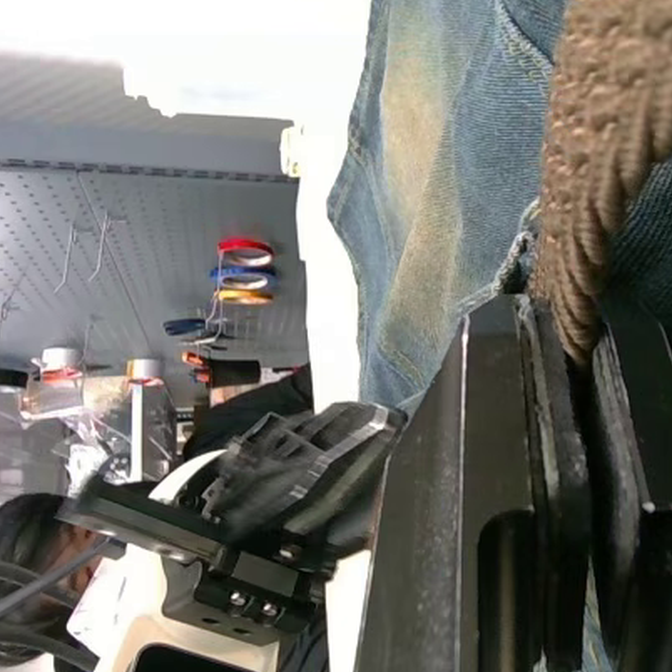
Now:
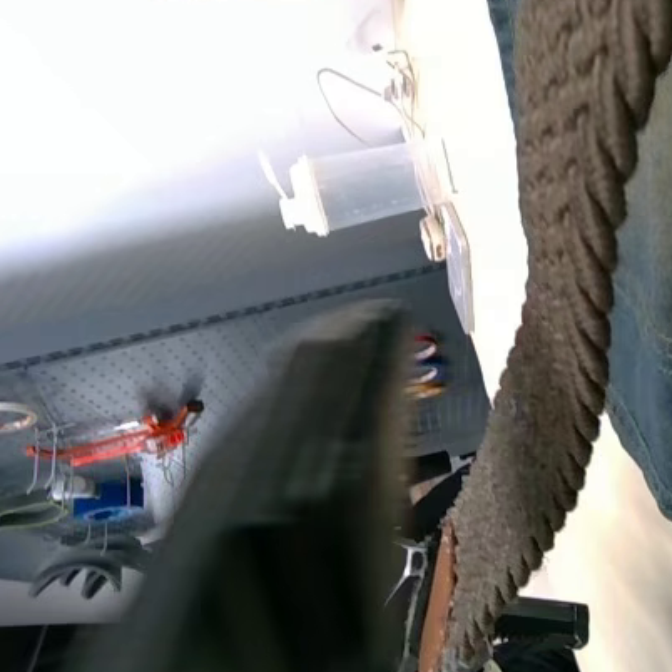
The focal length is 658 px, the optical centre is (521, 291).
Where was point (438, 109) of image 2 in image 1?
[329, 22]
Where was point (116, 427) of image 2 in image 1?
out of view
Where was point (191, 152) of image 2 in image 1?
out of view
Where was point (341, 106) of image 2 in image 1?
out of view
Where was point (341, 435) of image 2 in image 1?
on the gripper
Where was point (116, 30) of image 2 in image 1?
out of view
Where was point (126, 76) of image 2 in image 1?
out of view
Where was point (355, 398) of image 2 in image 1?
on the gripper
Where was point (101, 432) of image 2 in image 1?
out of view
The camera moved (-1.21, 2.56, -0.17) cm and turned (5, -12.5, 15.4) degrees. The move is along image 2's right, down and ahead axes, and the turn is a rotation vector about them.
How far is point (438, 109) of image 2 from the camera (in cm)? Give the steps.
Same point in image 1: (329, 22)
Lens distortion: small
Without the rotation = (329, 22) rotated by (-5, 12.5, -15.4) degrees = (428, 134)
Shift in y = 134 − 109 = 25 px
Pixels from centre = 134 − 291 = -157 px
Depth = (focal length × move down − pixels from centre × move ahead) ÷ shift = (658 × 2.56 − (-157) × (-0.17)) ÷ 25 = (1684.48 − 26.69) ÷ 25 = 1657.79 ÷ 25 = 66.3 cm
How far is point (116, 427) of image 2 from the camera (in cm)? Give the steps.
Same point in image 1: out of view, so can't triangulate
Depth by eye ≈ 110.5 cm
